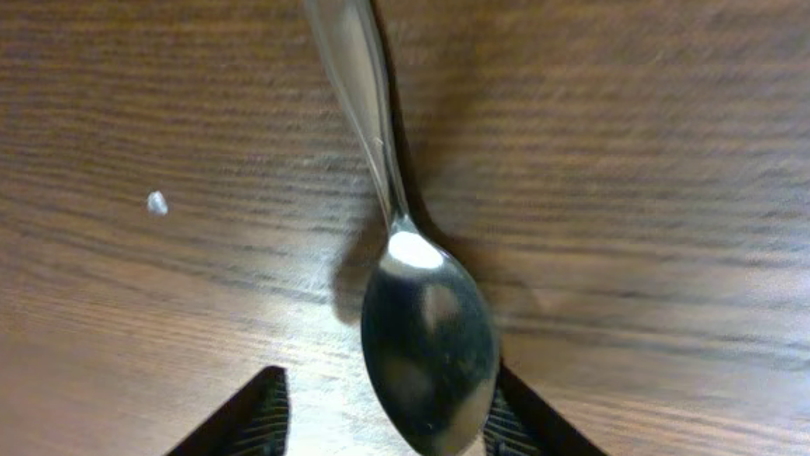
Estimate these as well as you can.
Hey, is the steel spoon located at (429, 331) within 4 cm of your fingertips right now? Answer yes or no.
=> Yes.
